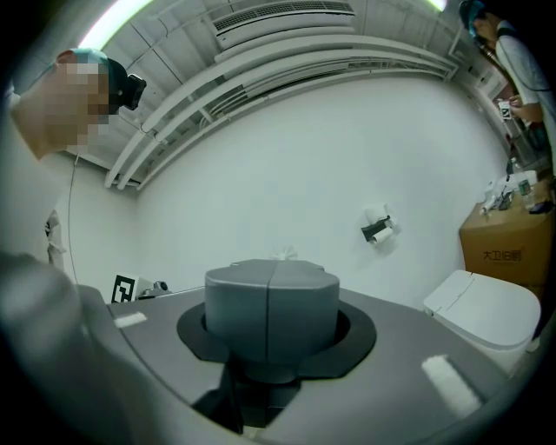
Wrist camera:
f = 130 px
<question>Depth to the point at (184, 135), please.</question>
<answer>Approximately 46.7 inches.</answer>
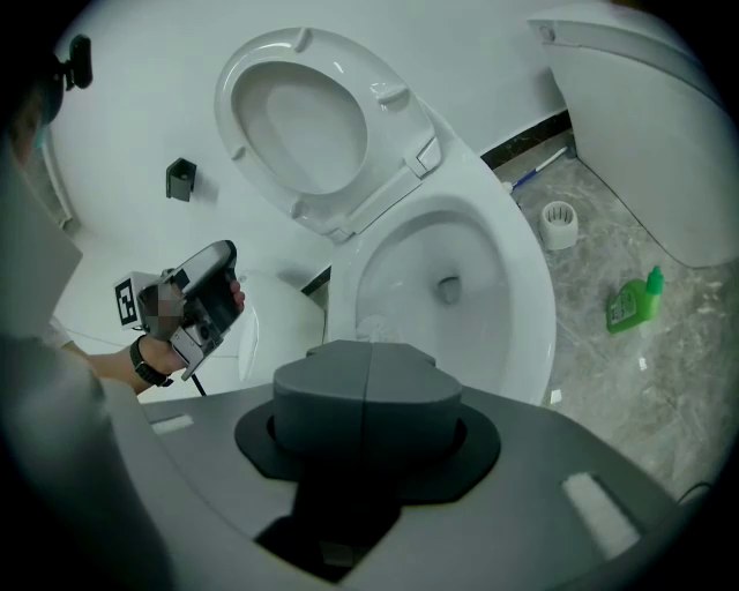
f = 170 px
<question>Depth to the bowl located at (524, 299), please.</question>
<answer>Approximately 5.0 inches.</answer>
